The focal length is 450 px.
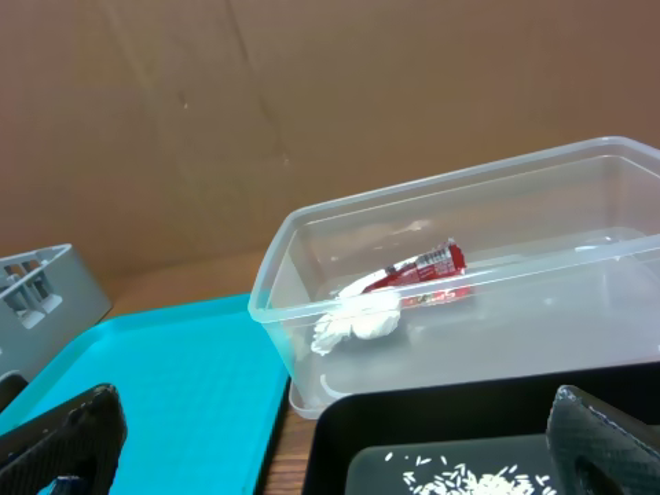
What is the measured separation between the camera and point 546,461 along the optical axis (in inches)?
10.09

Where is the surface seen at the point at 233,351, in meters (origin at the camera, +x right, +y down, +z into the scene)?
(-0.097, 0.104, 0.450)

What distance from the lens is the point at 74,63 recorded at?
575 millimetres

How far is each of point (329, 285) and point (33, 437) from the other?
1.336ft

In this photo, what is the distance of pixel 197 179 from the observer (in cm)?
63.2

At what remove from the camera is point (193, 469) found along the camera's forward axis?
0.330 m

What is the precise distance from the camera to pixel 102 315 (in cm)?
61.3

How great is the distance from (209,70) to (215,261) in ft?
0.884

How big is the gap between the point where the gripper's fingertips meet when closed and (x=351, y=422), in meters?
0.216

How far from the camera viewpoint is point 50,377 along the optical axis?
0.492m

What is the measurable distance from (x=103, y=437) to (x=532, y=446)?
0.847ft

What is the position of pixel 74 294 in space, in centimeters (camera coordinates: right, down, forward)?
(-33.1, 6.2, 58.0)

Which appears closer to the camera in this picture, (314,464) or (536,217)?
(314,464)

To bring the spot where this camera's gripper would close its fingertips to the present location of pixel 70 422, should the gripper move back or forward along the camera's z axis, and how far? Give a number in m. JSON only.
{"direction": "back", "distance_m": 0.017}

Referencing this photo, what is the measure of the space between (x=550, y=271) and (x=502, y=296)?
0.102 ft

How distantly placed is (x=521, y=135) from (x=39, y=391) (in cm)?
62.9

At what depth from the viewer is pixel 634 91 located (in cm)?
51.8

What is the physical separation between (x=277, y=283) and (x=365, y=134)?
292mm

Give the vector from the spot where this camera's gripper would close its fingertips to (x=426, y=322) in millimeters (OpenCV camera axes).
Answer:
(61, 13, 189)

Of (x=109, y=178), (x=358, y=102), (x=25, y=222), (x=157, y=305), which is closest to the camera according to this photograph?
(x=358, y=102)

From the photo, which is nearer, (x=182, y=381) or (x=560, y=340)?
(x=560, y=340)

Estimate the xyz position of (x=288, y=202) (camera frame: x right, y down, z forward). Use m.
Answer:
(-0.059, -0.063, 0.634)

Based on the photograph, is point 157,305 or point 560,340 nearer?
point 560,340

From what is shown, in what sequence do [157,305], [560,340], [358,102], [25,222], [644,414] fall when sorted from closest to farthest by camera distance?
[644,414]
[560,340]
[358,102]
[157,305]
[25,222]

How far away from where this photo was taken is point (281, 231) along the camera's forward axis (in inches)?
16.23

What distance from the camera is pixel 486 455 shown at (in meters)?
0.271

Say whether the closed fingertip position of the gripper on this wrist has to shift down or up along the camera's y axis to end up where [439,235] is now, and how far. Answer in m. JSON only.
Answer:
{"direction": "up", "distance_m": 0.046}
